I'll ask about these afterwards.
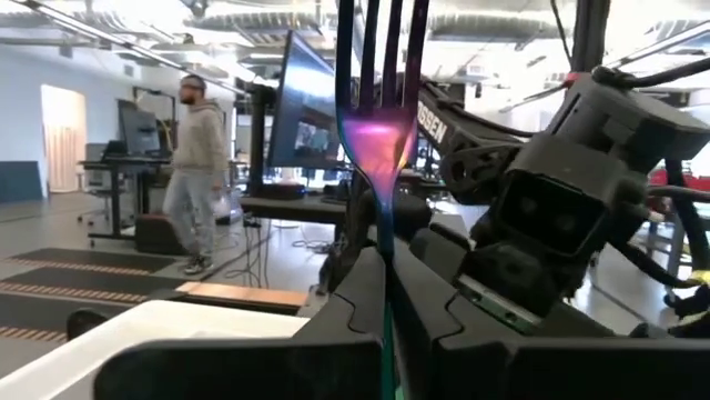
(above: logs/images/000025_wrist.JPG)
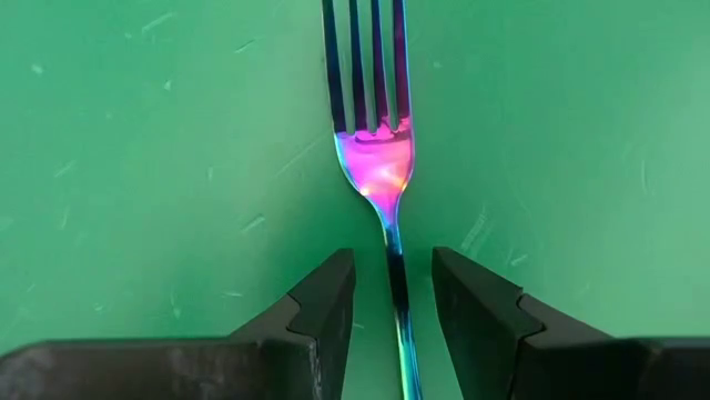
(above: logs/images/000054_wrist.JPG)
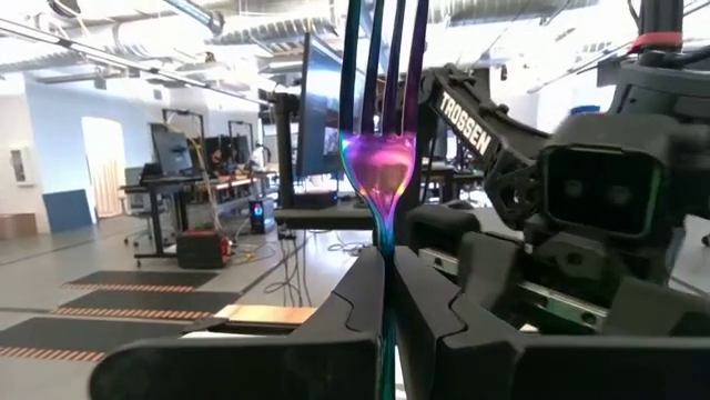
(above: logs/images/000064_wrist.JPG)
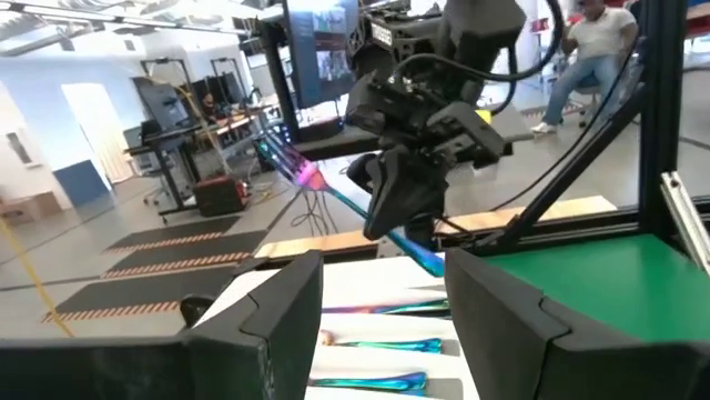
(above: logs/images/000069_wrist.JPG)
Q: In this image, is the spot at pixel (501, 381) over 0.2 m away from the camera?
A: nope
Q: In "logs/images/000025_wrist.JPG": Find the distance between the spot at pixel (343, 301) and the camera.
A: Roughly 0.07 m from the viewpoint.
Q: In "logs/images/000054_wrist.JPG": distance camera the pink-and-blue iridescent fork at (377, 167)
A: About 0.11 m.
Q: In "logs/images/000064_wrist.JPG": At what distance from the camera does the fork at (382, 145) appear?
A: 0.11 m, roughly.
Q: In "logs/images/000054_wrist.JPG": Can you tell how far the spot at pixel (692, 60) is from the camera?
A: I'd estimate 0.12 m.
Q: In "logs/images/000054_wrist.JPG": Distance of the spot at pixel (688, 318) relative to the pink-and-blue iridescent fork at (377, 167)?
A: Just about 0.12 m.
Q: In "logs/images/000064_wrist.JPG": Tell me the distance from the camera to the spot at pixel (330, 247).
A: Somewhere near 4.25 m.
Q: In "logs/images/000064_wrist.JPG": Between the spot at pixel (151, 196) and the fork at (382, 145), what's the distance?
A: It comes to 4.43 m.
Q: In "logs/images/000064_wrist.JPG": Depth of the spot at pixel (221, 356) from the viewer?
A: I'd say 0.03 m.
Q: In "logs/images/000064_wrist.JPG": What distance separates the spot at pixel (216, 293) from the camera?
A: The spot at pixel (216, 293) sits about 3.11 m away.
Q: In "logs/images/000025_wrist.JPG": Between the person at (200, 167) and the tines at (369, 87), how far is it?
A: Just about 3.32 m.
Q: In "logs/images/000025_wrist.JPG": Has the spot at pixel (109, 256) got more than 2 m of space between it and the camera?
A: yep
